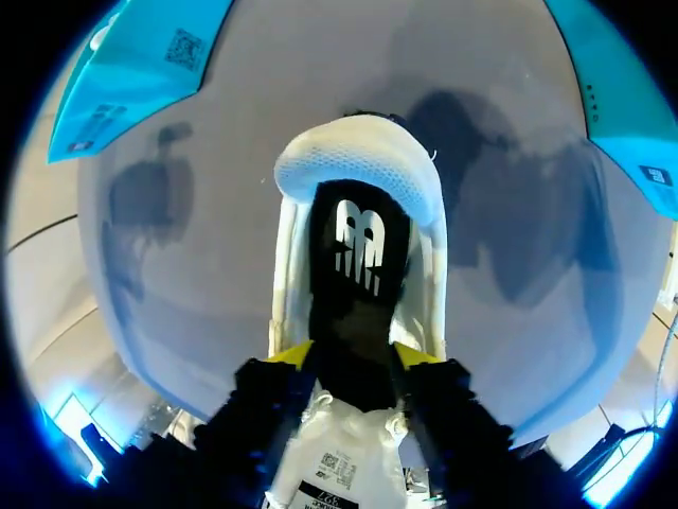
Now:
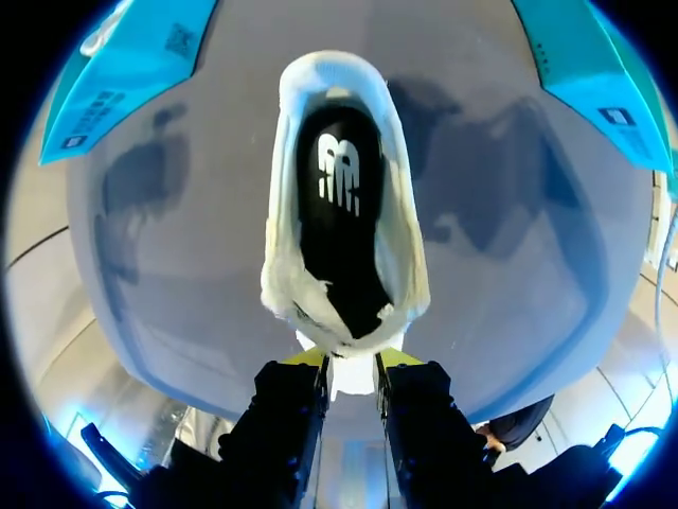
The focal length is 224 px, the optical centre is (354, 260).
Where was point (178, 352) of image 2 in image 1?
[180, 368]
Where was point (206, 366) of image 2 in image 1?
[207, 386]
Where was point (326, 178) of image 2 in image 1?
[344, 252]
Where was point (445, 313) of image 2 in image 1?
hidden
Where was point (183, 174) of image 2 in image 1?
[188, 205]
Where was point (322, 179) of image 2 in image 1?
[339, 253]
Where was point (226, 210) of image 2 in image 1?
[232, 254]
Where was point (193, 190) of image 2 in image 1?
[198, 225]
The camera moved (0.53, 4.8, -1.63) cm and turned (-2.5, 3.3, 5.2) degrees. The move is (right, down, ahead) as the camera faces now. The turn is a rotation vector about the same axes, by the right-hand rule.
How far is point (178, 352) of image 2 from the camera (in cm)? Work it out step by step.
Same point in image 1: (180, 368)
Lens distortion: too large to triangulate
Depth ≈ 28.7 cm
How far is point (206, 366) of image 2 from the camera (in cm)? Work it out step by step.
Same point in image 1: (207, 386)
Lens distortion: too large to triangulate
Depth ≈ 29.2 cm
